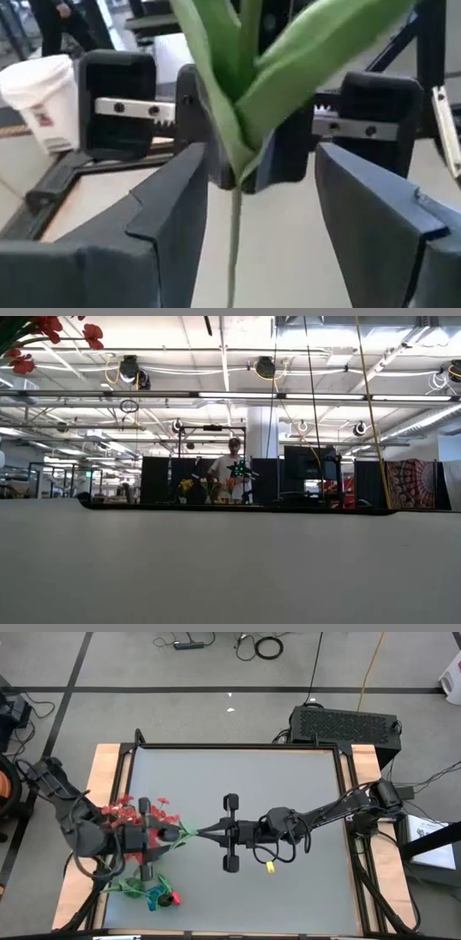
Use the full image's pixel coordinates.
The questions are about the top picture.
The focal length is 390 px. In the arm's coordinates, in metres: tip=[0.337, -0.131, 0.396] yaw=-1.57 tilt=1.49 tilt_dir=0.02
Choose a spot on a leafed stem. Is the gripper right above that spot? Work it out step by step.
Leafed stem: at (239, 59)
Where the gripper would land: (265, 166)
Offset right in the picture ≈ -0.002 m
Offset up in the picture ≈ 0.003 m
Picture right, in the arm's axes = (cos(yaw), sin(yaw)) = (cos(-1.57), sin(-1.57)) = (0.001, -1.000)
Picture up, in the arm's axes = (-sin(yaw), cos(yaw)) = (1.000, 0.001)
Move = offset right × picture right + offset up × picture up = -0.002 × (0.001, -1.000) + 0.003 × (1.000, 0.001) = (0.003, 0.002) m
Target = tip + move = (0.337, -0.131) + (0.003, 0.002) = (0.340, -0.129) m
Distance to move = √(0.003² + 0.002²) = 0.004 m
Lined up (within 0.02 m)? 0.004 < 0.02, so yes
